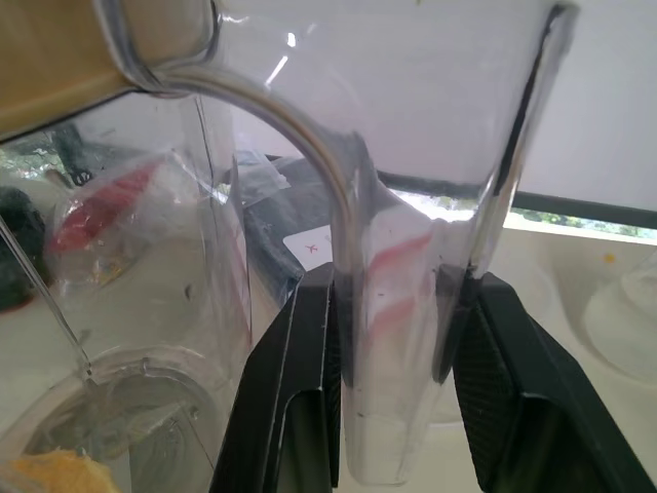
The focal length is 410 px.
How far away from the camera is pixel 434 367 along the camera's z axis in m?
0.08

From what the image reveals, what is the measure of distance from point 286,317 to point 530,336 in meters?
0.04

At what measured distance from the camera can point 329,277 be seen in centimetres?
7.7

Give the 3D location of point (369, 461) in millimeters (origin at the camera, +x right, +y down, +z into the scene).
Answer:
(12, 56, 107)

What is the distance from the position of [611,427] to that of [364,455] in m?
0.06

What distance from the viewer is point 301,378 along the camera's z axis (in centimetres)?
6.1

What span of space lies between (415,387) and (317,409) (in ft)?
0.11

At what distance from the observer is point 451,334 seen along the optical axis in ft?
0.25

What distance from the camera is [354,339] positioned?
0.08m

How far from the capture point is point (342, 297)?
7.6cm

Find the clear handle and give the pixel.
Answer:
(411, 412)

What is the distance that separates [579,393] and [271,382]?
0.152 feet

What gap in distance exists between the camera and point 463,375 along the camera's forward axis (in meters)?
0.07

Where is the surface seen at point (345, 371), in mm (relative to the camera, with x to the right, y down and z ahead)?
(4, 26, 87)

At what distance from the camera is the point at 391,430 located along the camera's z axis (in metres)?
0.10
